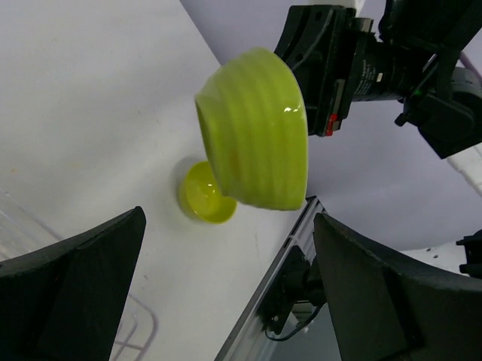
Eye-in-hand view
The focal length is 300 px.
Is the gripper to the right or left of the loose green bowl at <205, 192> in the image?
right
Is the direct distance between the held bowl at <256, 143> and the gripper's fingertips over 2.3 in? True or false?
False.
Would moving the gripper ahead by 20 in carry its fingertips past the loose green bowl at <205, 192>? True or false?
True.
